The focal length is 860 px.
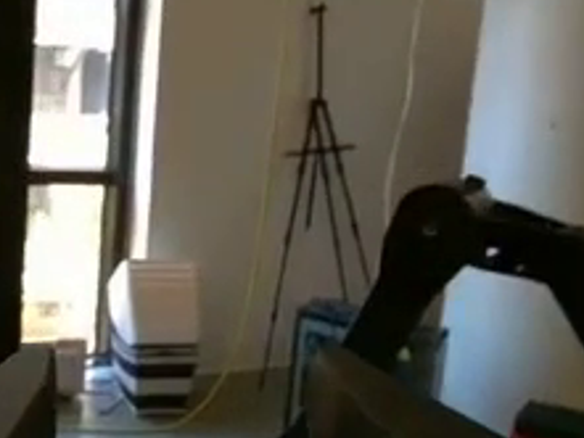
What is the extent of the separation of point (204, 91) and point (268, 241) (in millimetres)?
667

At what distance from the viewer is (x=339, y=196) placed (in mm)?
3534

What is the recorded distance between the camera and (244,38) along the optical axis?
10.520 feet

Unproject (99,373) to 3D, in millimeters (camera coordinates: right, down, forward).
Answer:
(-829, 666, 3590)

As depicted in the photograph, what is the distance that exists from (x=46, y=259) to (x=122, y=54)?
0.883 metres

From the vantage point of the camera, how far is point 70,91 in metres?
3.253

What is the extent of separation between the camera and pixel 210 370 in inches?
137.58

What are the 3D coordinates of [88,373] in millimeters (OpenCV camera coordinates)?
(-871, 664, 3573)

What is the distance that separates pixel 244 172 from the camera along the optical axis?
335.7cm

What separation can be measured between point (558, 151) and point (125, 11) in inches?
63.37

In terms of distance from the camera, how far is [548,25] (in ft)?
8.542

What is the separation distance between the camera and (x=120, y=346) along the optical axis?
11.585 feet

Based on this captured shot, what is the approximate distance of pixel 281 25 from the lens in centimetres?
324.9

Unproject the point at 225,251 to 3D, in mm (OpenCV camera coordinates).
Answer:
(-272, 132, 3420)

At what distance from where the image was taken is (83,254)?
3.447 m

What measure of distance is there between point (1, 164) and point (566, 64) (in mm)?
2303
